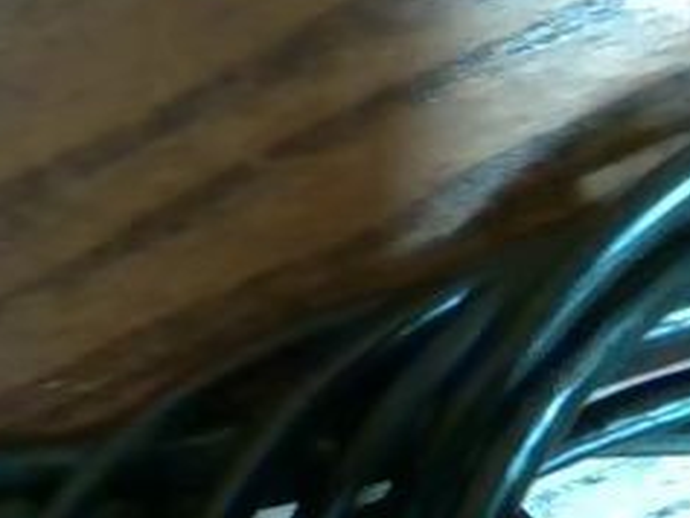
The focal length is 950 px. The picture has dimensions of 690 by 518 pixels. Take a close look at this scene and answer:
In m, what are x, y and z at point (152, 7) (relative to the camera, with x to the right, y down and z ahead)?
(-0.018, -0.023, 0.085)

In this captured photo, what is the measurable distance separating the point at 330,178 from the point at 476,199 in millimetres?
14

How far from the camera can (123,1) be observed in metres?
0.09

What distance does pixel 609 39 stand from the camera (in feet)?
0.29

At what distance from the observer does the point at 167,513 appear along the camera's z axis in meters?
0.10

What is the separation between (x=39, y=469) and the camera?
0.10 m

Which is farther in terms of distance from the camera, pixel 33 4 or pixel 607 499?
pixel 607 499

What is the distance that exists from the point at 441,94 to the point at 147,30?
28 mm

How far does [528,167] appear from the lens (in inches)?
3.63

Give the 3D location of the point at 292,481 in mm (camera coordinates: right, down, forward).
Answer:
(-5, 21, 92)

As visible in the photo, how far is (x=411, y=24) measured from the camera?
0.09 meters

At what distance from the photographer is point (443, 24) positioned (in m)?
0.09

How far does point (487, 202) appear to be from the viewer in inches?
3.67

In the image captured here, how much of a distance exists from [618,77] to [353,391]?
3.9 centimetres

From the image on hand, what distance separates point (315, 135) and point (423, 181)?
0.01m

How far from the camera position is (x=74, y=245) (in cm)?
9.3

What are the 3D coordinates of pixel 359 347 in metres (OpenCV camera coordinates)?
(0.001, 0.008, 0.090)

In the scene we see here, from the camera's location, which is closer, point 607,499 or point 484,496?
point 484,496
